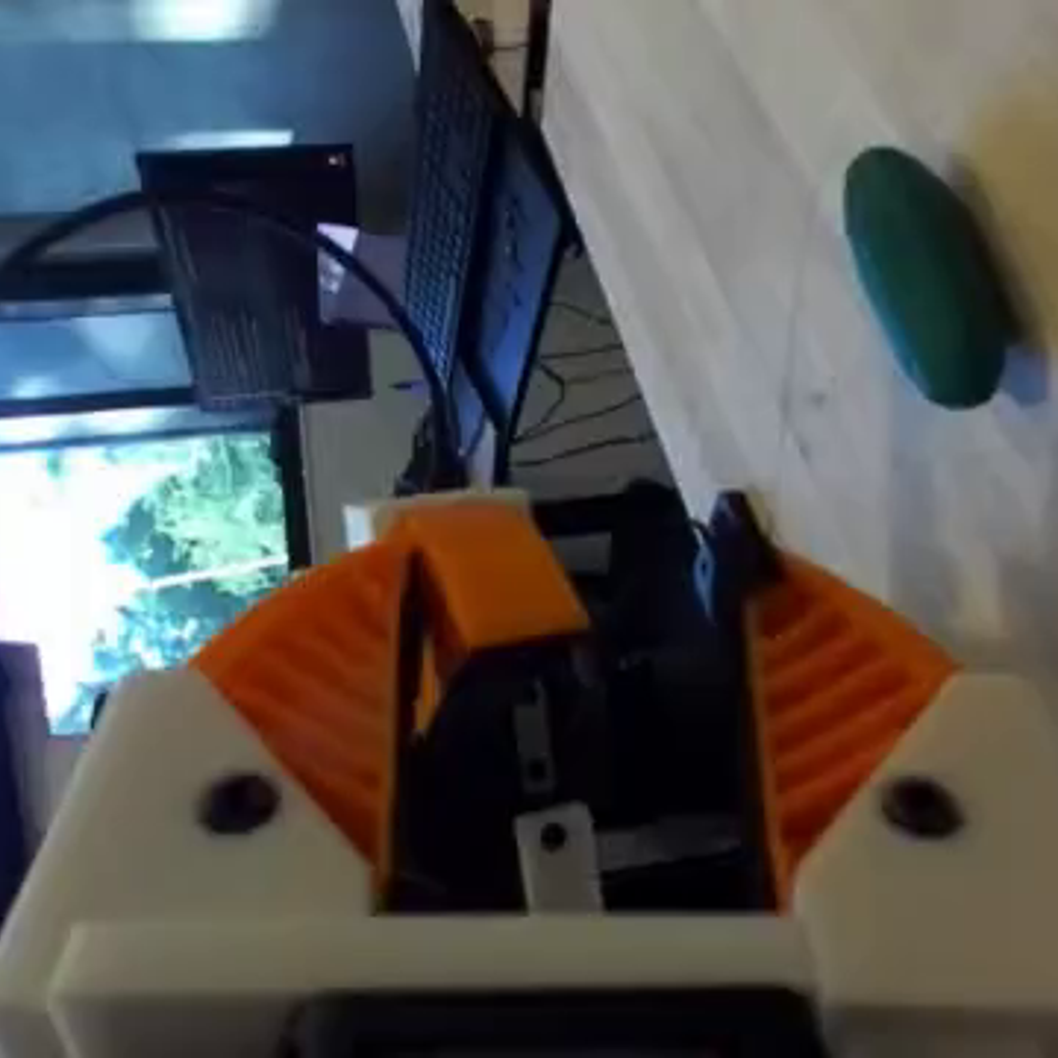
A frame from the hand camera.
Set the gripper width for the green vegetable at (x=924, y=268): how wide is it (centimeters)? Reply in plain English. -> My estimate is 3.6 cm.
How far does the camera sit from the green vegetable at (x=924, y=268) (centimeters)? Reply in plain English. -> The green vegetable at (x=924, y=268) sits about 29.5 cm away.
